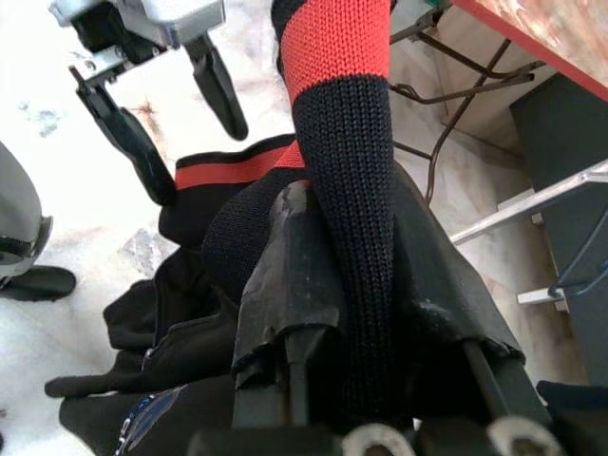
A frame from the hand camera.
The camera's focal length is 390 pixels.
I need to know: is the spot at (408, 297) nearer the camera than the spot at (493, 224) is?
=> Yes
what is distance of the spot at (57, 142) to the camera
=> ~0.855 metres
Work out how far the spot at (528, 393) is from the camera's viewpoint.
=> ~0.064 metres
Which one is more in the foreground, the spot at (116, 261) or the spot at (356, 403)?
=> The spot at (356, 403)
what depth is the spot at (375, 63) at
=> ~0.066 metres
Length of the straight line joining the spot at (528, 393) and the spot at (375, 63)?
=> ~0.061 metres
